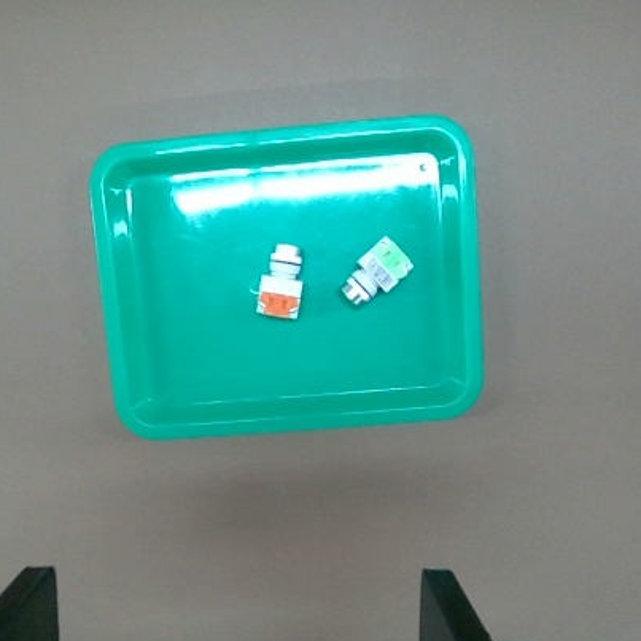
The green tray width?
33.2 cm
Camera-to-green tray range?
56.6 cm
